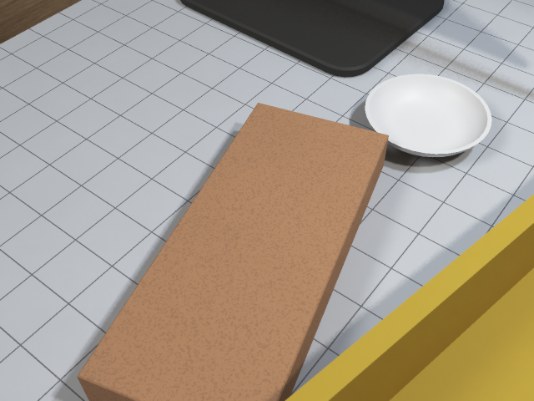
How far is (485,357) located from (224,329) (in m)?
0.146

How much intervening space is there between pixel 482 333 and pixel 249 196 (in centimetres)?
16.0

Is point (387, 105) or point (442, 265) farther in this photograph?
point (387, 105)

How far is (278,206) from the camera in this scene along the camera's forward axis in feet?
1.271

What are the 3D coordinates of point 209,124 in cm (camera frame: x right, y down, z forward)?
(-4.5, -5.9, 48.8)

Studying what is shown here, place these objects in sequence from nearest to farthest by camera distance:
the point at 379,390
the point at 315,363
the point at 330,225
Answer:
the point at 379,390
the point at 315,363
the point at 330,225

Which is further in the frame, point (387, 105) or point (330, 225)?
point (387, 105)

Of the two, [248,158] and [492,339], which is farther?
[248,158]

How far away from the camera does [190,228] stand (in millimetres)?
376

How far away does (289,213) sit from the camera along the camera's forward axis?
1.258 ft

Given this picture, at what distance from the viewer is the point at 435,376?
339 mm

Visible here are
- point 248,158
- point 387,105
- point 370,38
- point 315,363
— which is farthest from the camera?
point 370,38

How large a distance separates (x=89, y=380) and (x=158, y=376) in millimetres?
34

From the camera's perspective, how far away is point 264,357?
318 millimetres

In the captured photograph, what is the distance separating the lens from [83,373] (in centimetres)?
31.3

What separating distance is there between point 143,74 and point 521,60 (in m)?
0.327

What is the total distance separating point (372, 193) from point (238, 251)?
0.398 ft

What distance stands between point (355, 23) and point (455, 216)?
22.9 cm

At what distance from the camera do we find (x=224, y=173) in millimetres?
408

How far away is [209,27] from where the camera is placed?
58.3 centimetres

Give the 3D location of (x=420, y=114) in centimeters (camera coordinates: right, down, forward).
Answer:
(12.0, -6.7, 48.7)

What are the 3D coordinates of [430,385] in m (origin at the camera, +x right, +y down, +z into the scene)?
(0.088, 0.100, 0.336)

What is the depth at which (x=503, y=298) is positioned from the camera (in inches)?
14.67
